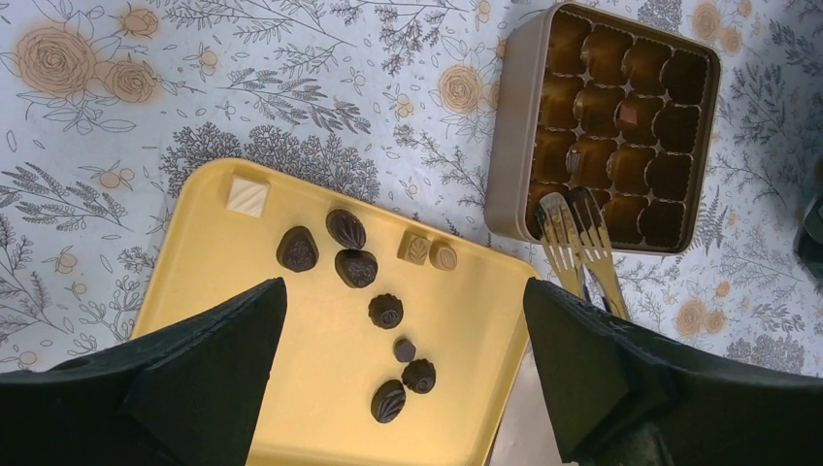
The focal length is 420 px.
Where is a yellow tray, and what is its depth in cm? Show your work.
Pixel: (464, 322)
Endpoints: (152, 279), (505, 403)
Size in pixels = sqrt((505 - 152)**2 + (403 - 279)**2) = 374 px
Actual size ~ 31.1 cm
Distance = focal length * actual size / size in pixels = 420 * 31.1 / 374 = 34.9 cm
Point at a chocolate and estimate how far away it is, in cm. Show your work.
Pixel: (298, 254)
Endpoints: (291, 269), (308, 230)
Size in pixels = sqrt((308 - 291)**2 + (269 - 230)**2) = 43 px
Actual size ~ 3.1 cm
Distance = focal length * actual size / size in pixels = 420 * 3.1 / 43 = 30.3 cm
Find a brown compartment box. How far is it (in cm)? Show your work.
Pixel: (639, 83)
Endpoints: (497, 114), (707, 145)
Size in pixels = sqrt((707 - 497)**2 + (145 - 114)**2) = 212 px
Actual size ~ 19.3 cm
Distance = focal length * actual size / size in pixels = 420 * 19.3 / 212 = 38.2 cm
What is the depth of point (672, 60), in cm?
35.8
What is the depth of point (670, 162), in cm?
36.8
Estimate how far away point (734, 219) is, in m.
0.470
